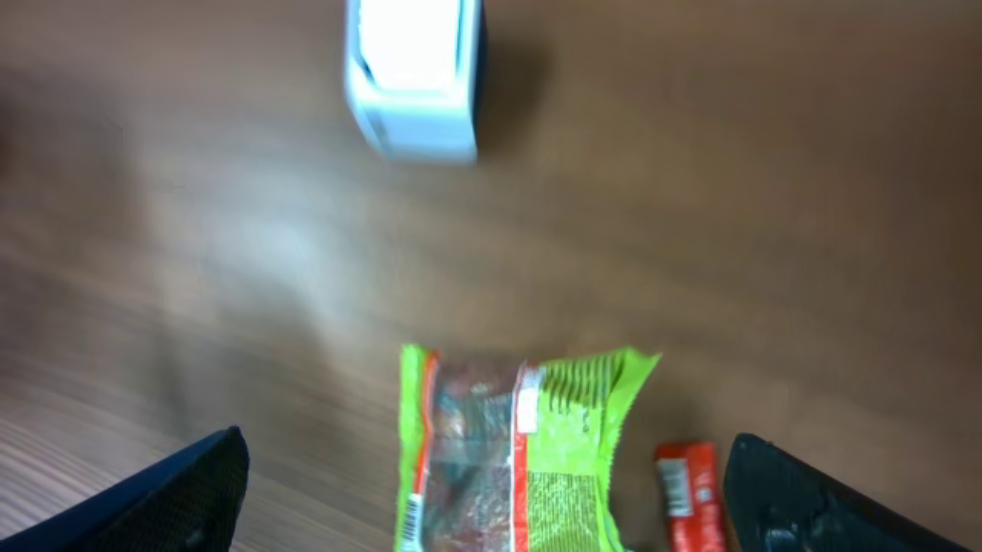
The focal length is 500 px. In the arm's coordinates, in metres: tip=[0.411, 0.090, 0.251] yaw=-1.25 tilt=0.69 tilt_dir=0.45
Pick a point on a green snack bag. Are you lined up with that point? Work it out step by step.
Green snack bag: pixel (510, 428)
Where the gripper would land if lowered vertically: (526, 423)
Error right in the image ≈ -0.009 m
Error up in the image ≈ -0.003 m
Image right, in the arm's axes = (cos(yaw), sin(yaw)) = (cos(-1.25), sin(-1.25)) = (0.315, -0.949)
Image up, in the arm's axes = (-sin(yaw), cos(yaw)) = (0.949, 0.315)
Move = error right × image right + error up × image up = -0.009 × (0.315, -0.949) + (-0.003) × (0.949, 0.315) = (-0.006, 0.008) m
Goal = tip + move = (0.411, 0.090) + (-0.006, 0.008) = (0.405, 0.098) m
Length of the move = √((-0.006)² + 0.008²) = 0.010 m
Lined up (within 0.02 m)? 0.010 < 0.02, so yes
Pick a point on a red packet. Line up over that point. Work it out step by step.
Red packet: pixel (683, 459)
Where the gripper would land if lowered vertically: (526, 423)
Error right in the image ≈ 0.097 m
Error up in the image ≈ -0.024 m
Image right, in the arm's axes = (cos(yaw), sin(yaw)) = (cos(-1.25), sin(-1.25)) = (0.315, -0.949)
Image up, in the arm's axes = (-sin(yaw), cos(yaw)) = (0.949, 0.315)
Move = error right × image right + error up × image up = 0.097 × (0.315, -0.949) + (-0.024) × (0.949, 0.315) = (0.008, -0.100) m
Goal = tip + move = (0.411, 0.090) + (0.008, -0.100) = (0.419, -0.010) m
Length of the move = √(0.008² + (-0.100)²) = 0.100 m
Lined up already (within 0.02 m)? 0.100 ≥ 0.02, so no
